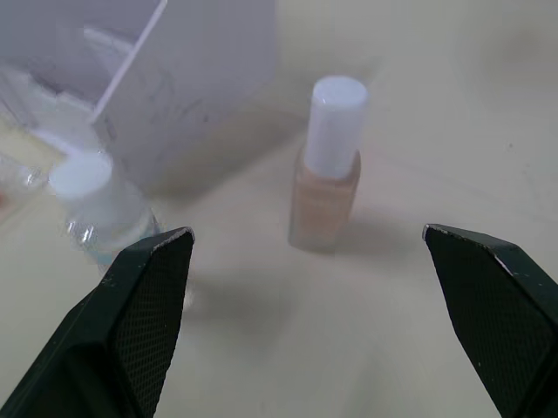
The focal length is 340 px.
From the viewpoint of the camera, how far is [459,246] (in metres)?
0.08

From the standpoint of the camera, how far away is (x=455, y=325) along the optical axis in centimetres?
8.6

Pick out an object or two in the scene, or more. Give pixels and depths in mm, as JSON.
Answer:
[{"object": "beige bottle", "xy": [325, 171], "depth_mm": 171}]

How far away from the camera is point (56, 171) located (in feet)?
0.41

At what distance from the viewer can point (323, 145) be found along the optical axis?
161 mm

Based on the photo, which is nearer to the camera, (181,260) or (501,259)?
(501,259)

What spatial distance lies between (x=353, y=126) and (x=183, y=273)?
10.2 cm

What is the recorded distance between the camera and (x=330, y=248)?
0.698 ft

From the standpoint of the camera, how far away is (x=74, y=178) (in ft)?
0.40

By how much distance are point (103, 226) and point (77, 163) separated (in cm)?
2.6

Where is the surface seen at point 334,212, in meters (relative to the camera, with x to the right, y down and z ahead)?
(0.031, 0.004, 0.189)

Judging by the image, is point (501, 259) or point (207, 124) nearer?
point (501, 259)

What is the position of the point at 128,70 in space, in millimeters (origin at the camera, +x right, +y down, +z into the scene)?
(-87, -79, 195)

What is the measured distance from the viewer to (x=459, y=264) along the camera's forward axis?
3.29 inches

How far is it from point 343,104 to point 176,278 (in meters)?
0.10

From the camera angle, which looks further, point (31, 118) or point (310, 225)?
point (31, 118)

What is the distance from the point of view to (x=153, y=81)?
0.702ft
